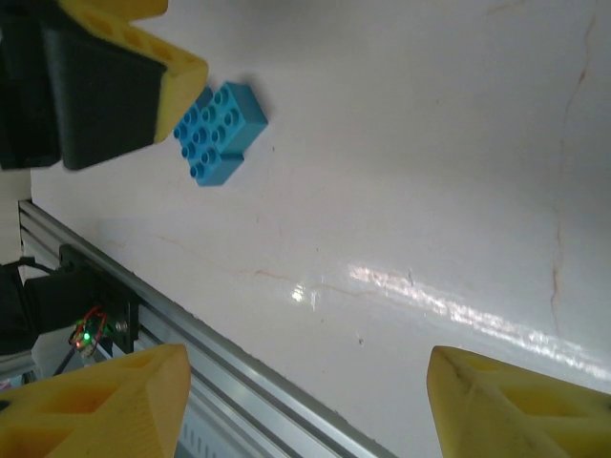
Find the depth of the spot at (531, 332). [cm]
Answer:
15.1 cm
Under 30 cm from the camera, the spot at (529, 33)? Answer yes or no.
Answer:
yes
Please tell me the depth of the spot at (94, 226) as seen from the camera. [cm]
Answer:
43.2 cm
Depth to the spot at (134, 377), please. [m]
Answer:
0.073 m
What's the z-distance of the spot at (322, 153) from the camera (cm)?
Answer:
20.8 cm
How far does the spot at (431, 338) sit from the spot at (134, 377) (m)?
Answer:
0.145 m
